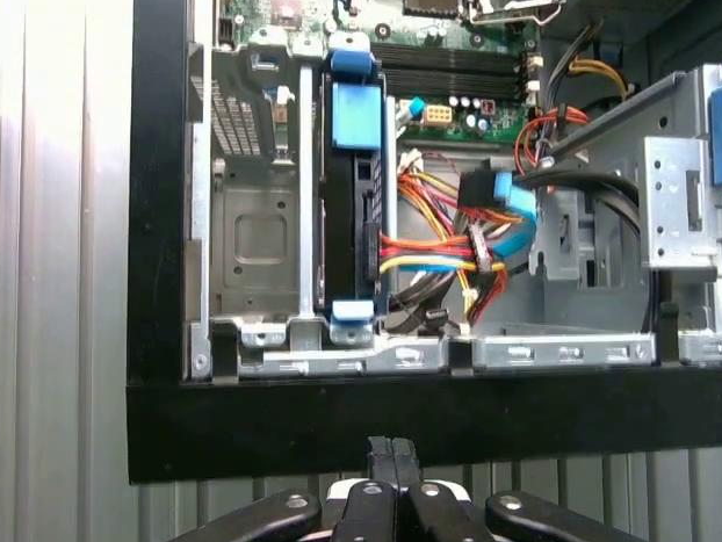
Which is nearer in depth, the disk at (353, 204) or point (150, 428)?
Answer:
point (150, 428)
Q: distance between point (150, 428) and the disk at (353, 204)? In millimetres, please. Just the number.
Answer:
115
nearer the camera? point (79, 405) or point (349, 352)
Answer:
point (349, 352)
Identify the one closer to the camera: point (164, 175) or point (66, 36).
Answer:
point (164, 175)
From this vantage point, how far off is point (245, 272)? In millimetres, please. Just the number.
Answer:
332
